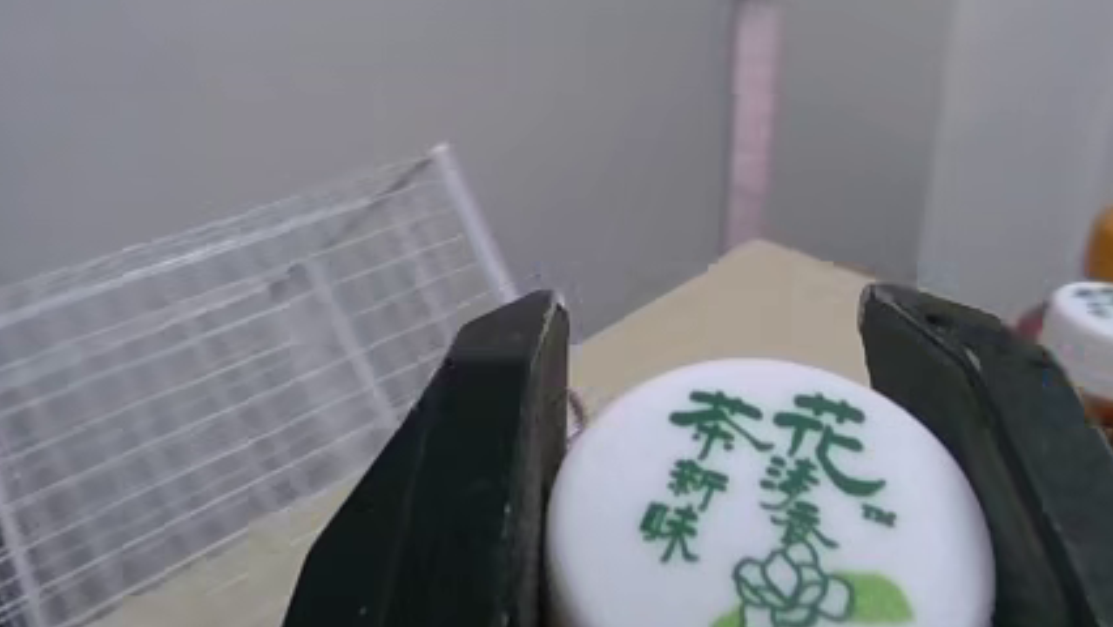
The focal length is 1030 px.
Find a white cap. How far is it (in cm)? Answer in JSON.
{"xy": [772, 570], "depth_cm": 6.6}
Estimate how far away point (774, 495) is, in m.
0.071
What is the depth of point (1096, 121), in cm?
103.1
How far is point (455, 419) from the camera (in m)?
0.072
